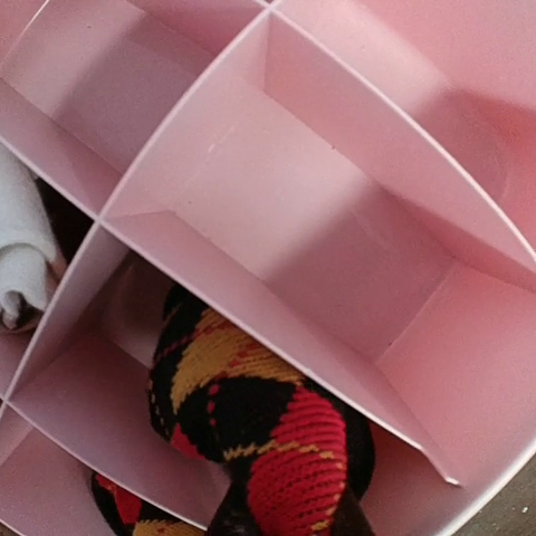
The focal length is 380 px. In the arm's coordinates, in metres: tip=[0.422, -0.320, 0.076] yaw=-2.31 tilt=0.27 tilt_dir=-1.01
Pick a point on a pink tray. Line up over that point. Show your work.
Pink tray: pixel (456, 214)
Spot straight below the gripper: (278, 382)
Offset right in the image ≈ 0.051 m
Offset up in the image ≈ 0.070 m
Image right, in the arm's axes = (cos(yaw), sin(yaw)) = (cos(-2.31), sin(-2.31)) = (-0.674, -0.739)
Image up, in the arm's axes = (-sin(yaw), cos(yaw)) = (0.739, -0.674)
Move = offset right × image right + offset up × image up = 0.051 × (-0.674, -0.739) + 0.070 × (0.739, -0.674) = (0.017, -0.085) m
Target = tip + move = (0.422, -0.320) + (0.017, -0.085) = (0.439, -0.405) m
Length of the move = √(0.017² + (-0.085)²) = 0.087 m
Lined up already (within 0.02 m)? 0.087 ≥ 0.02, so no
